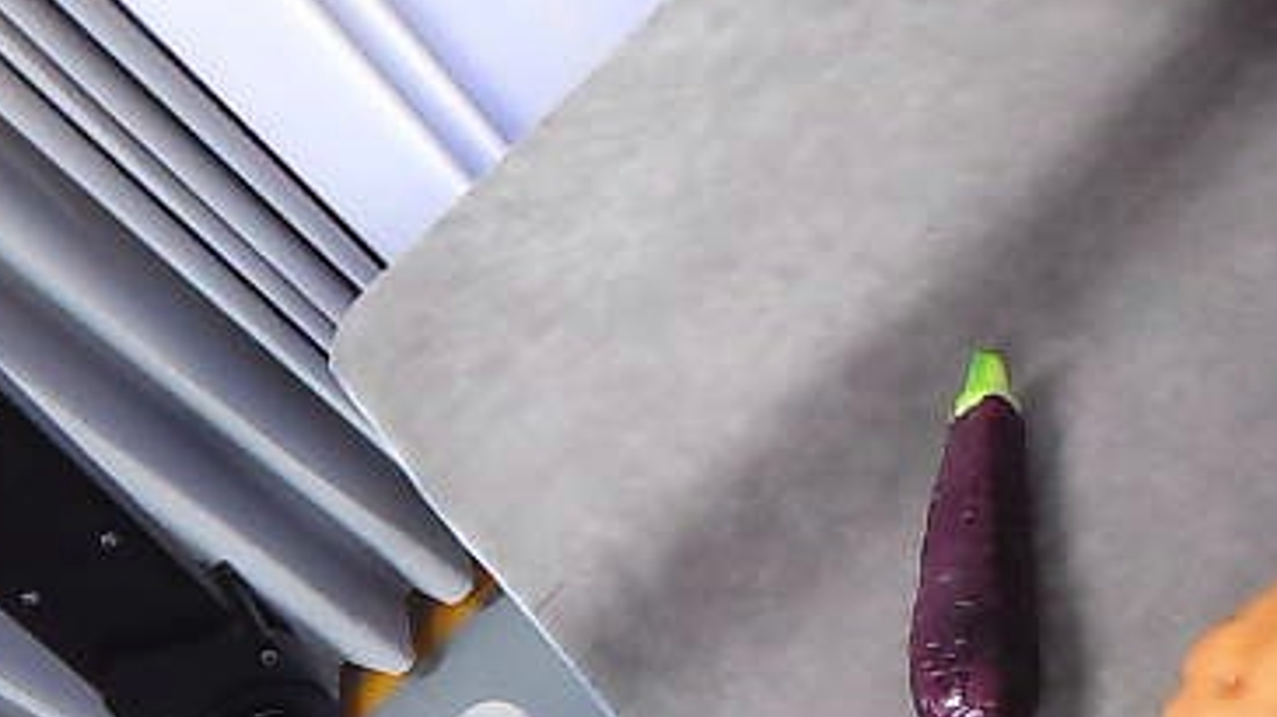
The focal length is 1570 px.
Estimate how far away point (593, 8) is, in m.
1.634
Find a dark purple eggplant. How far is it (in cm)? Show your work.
Position in the image: (977, 652)
Opposite edges: (921, 557), (1030, 557)
Apparent span = 1030 - 921 = 109 px
Real span ≈ 3.9 cm
Distance = focal length × real span / apparent span = 1570 × 3.9 / 109 = 56.2 cm
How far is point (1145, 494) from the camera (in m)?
0.573
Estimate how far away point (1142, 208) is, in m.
0.655
